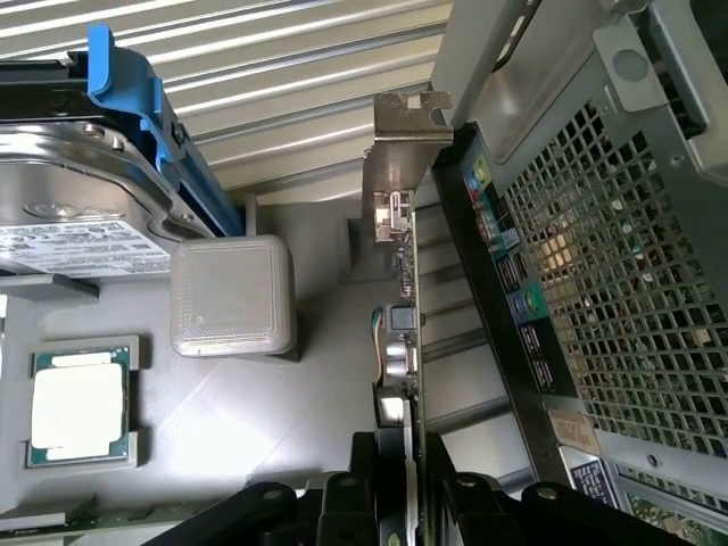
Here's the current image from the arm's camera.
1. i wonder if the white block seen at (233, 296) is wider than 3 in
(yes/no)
no
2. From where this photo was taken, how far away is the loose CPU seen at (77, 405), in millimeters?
217 mm
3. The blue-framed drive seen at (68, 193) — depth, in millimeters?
128 mm
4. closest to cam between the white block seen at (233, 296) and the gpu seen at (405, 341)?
the white block
